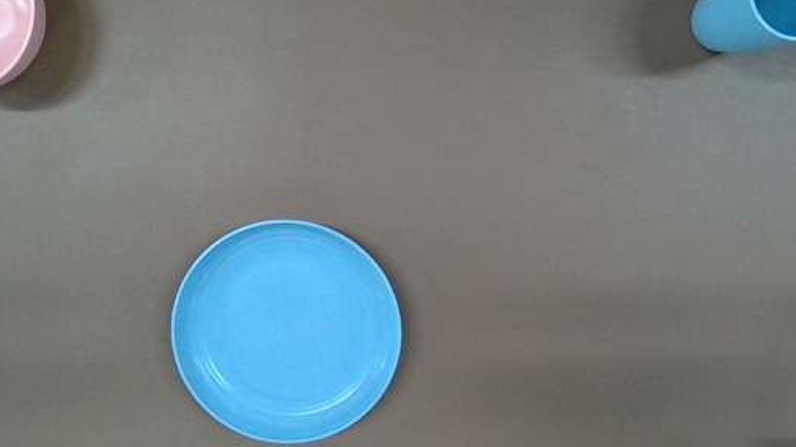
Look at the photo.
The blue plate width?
7.8 inches
